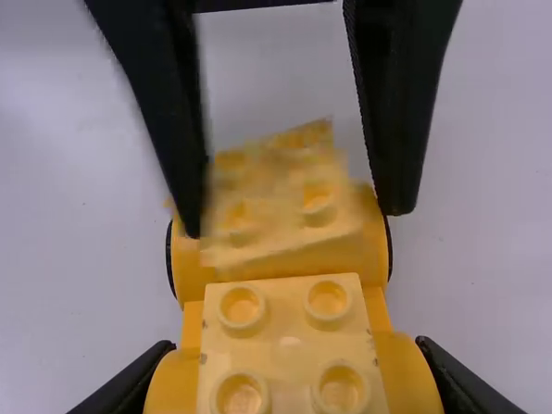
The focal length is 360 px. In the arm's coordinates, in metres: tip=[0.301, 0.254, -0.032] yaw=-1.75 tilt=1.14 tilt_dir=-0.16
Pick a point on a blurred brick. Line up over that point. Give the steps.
Blurred brick: at (281, 198)
Where the gripper would land: (292, 359)
Error right in the image ≈ -0.001 m
Error up in the image ≈ 0.023 m
Image right, in the arm's axes = (cos(yaw), sin(yaw)) = (cos(-1.75), sin(-1.75)) = (-0.178, -0.984)
Image up, in the arm's axes = (-sin(yaw), cos(yaw)) = (0.984, -0.178)
Move = error right * image right + error up * image up = -0.001 * (-0.178, -0.984) + 0.023 * (0.984, -0.178) = (0.023, -0.003) m
Goal = tip + move = (0.301, 0.254) + (0.023, -0.003) = (0.324, 0.251) m
Distance to move = sqrt(0.023^2 + (-0.003)^2) = 0.023 m
Lined up to begin with (within 0.02 m)? 0.023 >= 0.02, so no
